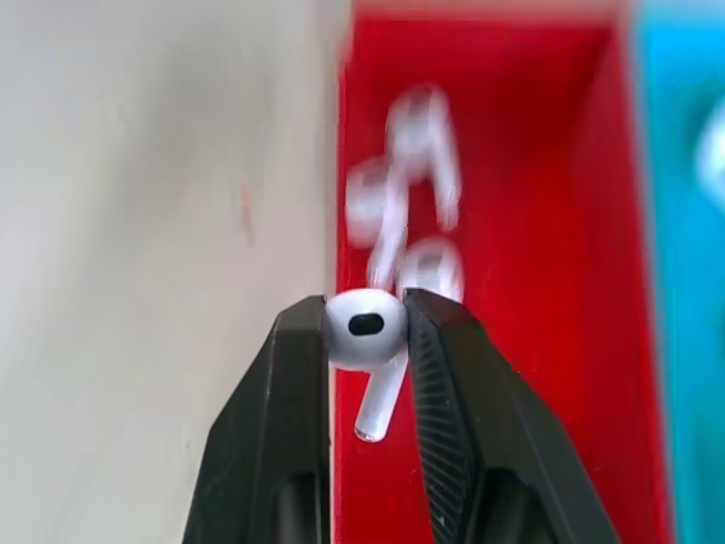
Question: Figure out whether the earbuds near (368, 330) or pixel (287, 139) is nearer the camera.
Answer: the earbuds near (368, 330)

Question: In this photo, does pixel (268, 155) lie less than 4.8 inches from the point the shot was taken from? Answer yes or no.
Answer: no

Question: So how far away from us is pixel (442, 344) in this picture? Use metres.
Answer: 0.08 metres

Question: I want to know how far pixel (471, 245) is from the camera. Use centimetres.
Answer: 17 centimetres

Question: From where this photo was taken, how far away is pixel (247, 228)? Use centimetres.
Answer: 16 centimetres

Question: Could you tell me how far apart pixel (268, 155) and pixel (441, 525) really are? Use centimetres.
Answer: 13 centimetres

